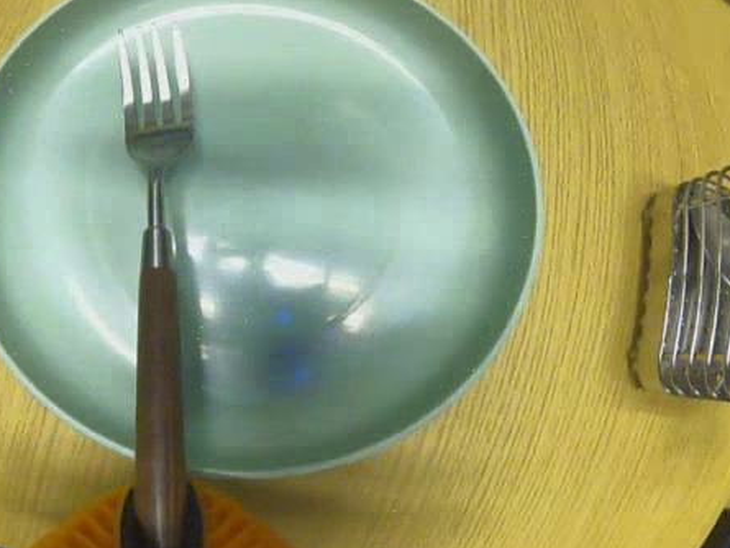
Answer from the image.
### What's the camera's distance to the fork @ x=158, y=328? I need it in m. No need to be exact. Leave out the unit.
0.15

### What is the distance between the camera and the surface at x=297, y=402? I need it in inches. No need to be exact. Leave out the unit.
7

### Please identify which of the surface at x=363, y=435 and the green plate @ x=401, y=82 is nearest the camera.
surface at x=363, y=435

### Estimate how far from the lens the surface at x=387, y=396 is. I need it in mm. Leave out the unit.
181

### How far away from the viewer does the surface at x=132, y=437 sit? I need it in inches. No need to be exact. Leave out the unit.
6

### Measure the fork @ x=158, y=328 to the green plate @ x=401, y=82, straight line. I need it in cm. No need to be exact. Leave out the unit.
14

